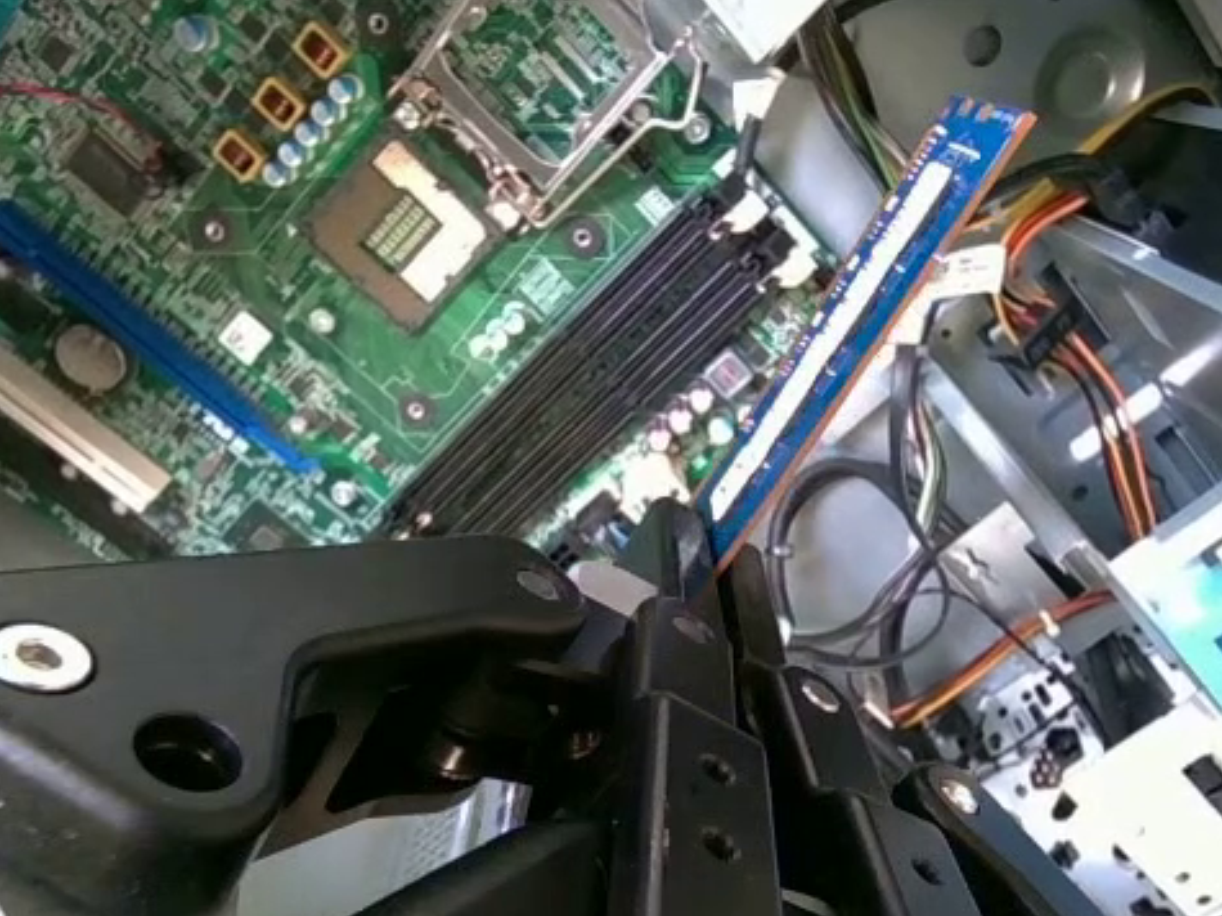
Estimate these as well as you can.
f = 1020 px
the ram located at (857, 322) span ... 7 centimeters.
